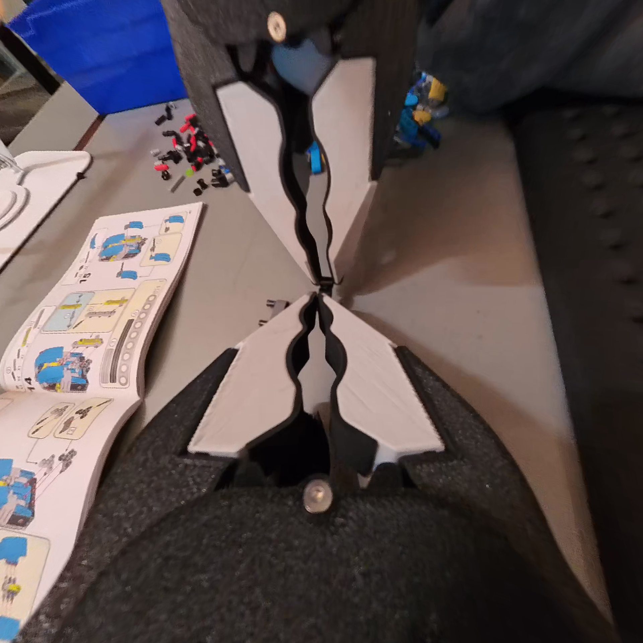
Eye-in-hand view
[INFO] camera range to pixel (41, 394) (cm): 20.5
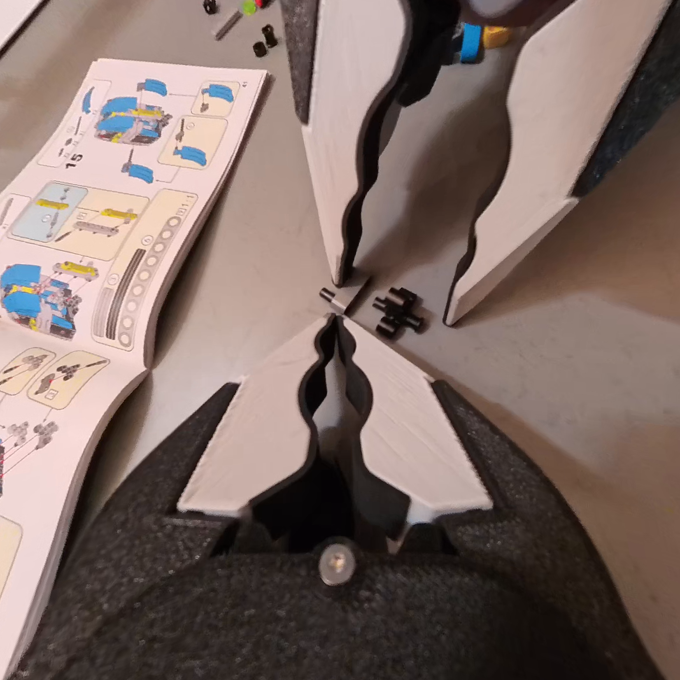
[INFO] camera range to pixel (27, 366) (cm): 16.1
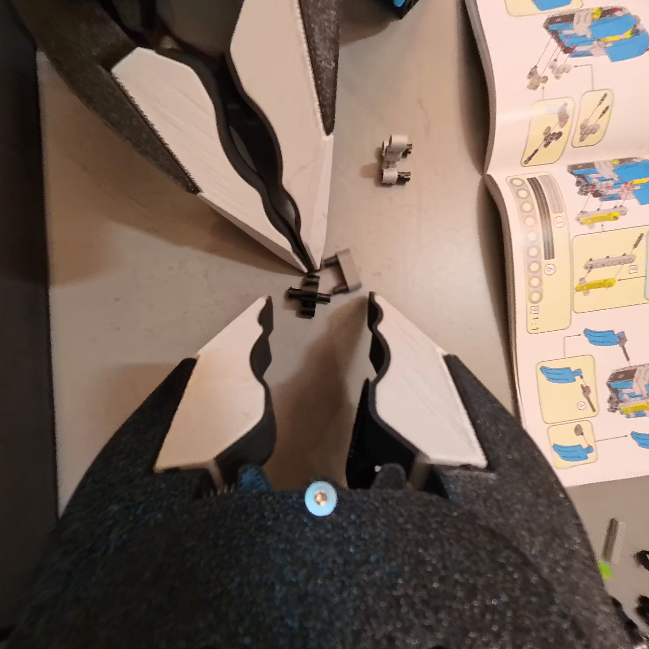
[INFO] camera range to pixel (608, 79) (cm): 14.4
